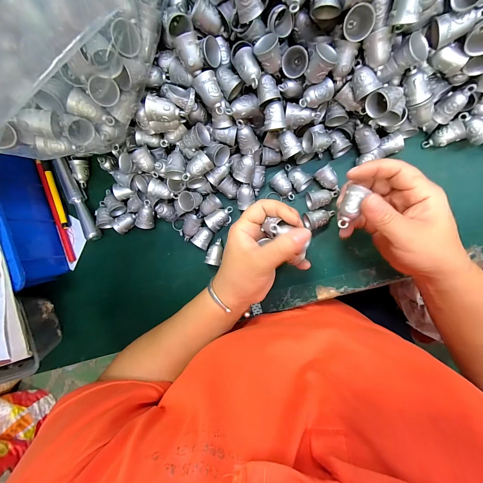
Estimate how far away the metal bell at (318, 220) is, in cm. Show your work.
Endpoints: (303, 224), (334, 212)
Physical span ~ 4.1 cm
Span in the image = sqrt((334 - 303)**2 + (224 - 212)**2) = 33 px
Focal length ~ 240 px
Distance from the camera = focal length * physical span / span in the image = 240 * 4.1 / 33 = 29.8 cm
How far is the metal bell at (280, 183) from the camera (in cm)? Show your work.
Endpoints: (277, 172), (291, 201)
Physical span ~ 4.1 cm
Span in the image = sqrt((291 - 277)**2 + (201 - 172)**2) = 32 px
Distance from the camera = focal length * physical span / span in the image = 240 * 4.1 / 32 = 30.7 cm
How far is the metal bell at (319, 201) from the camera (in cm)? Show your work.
Endpoints: (305, 202), (337, 193)
Physical span ~ 4.1 cm
Span in the image = sqrt((337 - 305)**2 + (202 - 193)**2) = 33 px
Distance from the camera = focal length * physical span / span in the image = 240 * 4.1 / 33 = 29.8 cm
